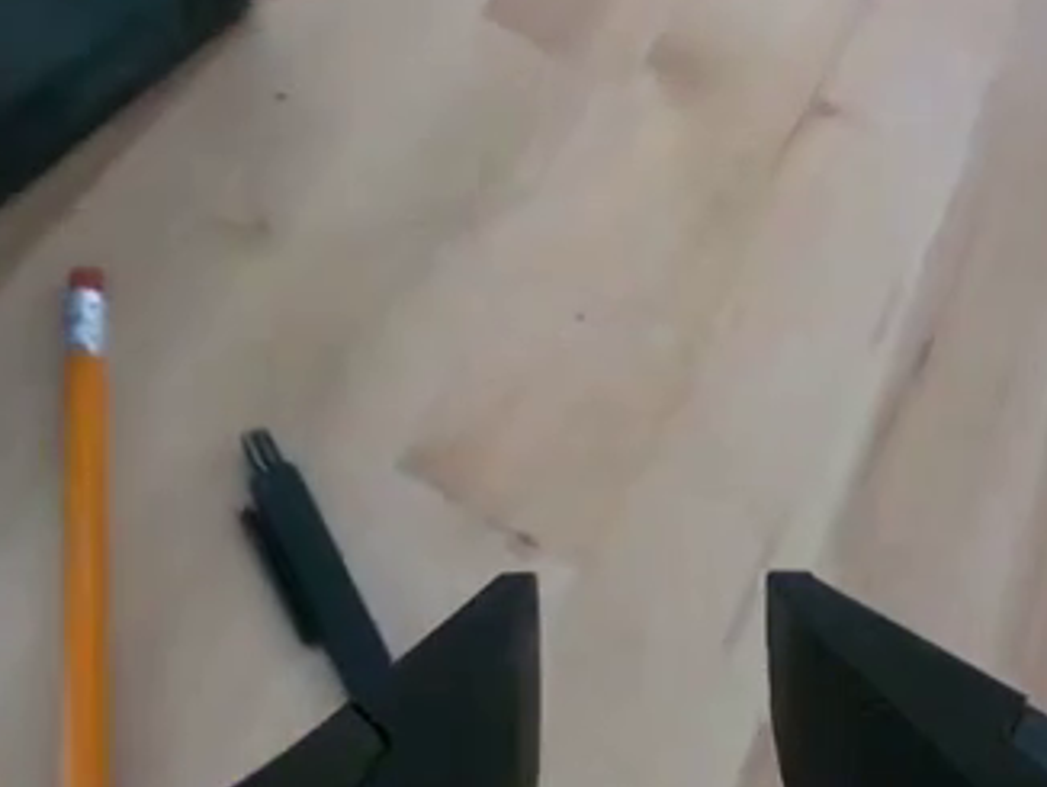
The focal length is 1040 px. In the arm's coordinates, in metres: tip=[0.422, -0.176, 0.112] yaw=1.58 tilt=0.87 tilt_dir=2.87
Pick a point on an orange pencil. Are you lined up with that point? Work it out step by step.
Orange pencil: at (85, 746)
Where the gripper would land if lowered straight down: (444, 778)
Offset right in the image ≈ -0.064 m
Offset up in the image ≈ 0.002 m
Image right, in the arm's axes = (cos(yaw), sin(yaw)) = (cos(1.58), sin(1.58)) = (-0.009, 1.000)
Image up, in the arm's axes = (-sin(yaw), cos(yaw)) = (-1.000, -0.009)
Move = offset right × image right + offset up × image up = -0.064 × (-0.009, 1.000) + 0.002 × (-1.000, -0.009) = (-0.001, -0.064) m
New position = tip + move = (0.422, -0.176) + (-0.001, -0.064) = (0.421, -0.240) m
Distance to move = √((-0.001)² + (-0.064)²) = 0.064 m
Lined up (within 0.02 m)? 0.064 ≥ 0.02, so no
